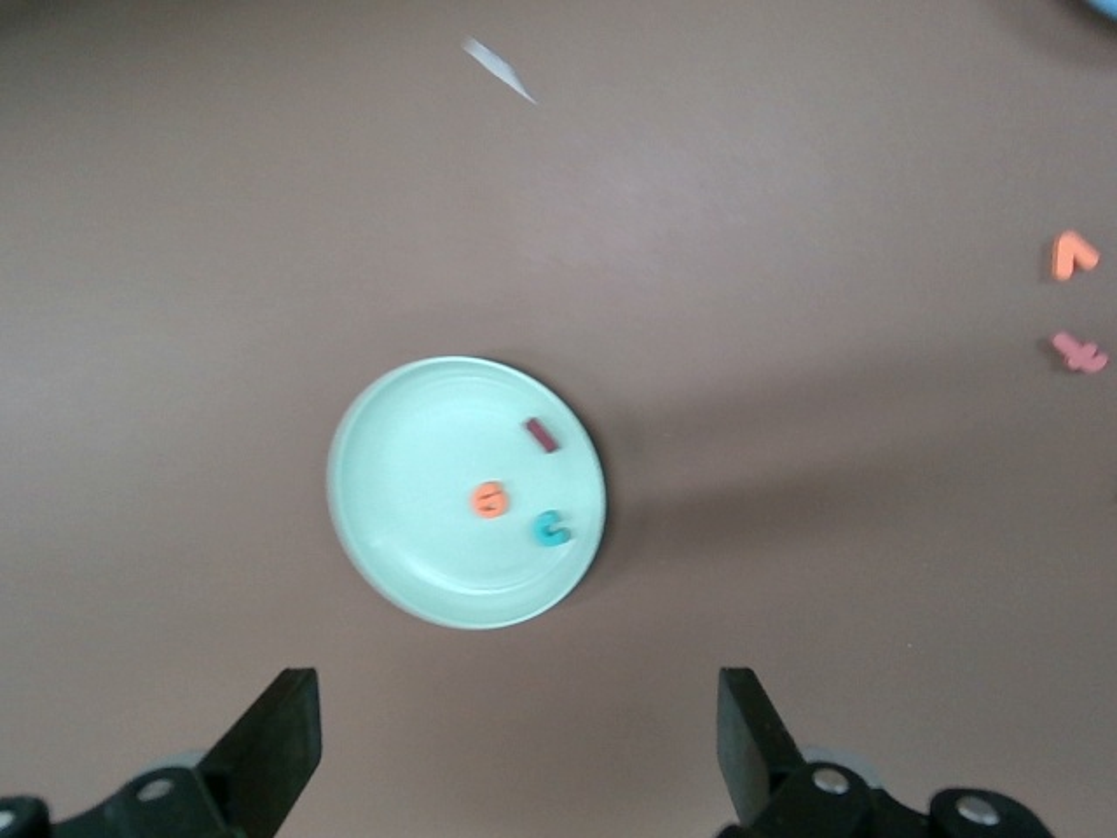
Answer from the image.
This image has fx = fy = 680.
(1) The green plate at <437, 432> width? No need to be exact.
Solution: 20 centimeters
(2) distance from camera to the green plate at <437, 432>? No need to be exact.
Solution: 48 centimeters
